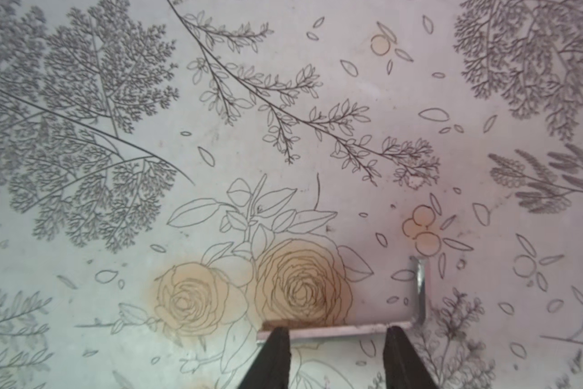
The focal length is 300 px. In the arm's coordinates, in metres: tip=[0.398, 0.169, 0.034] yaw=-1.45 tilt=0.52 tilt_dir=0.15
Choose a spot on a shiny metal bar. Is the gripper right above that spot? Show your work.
Shiny metal bar: pixel (319, 333)
Where the gripper would land: (334, 319)
Offset right in the image ≈ -0.006 m
Offset up in the image ≈ -0.005 m
Image right, in the arm's axes = (cos(yaw), sin(yaw)) = (cos(-1.45), sin(-1.45)) = (0.121, -0.993)
Image up, in the arm's axes = (-sin(yaw), cos(yaw)) = (0.993, 0.121)
Move = offset right × image right + offset up × image up = -0.006 × (0.121, -0.993) + (-0.005) × (0.993, 0.121) = (-0.006, 0.005) m
Goal = tip + move = (0.398, 0.169) + (-0.006, 0.005) = (0.392, 0.174) m
Length of the move = √((-0.006)² + 0.005²) = 0.008 m
Lined up (within 0.02 m)? 0.008 < 0.02, so yes
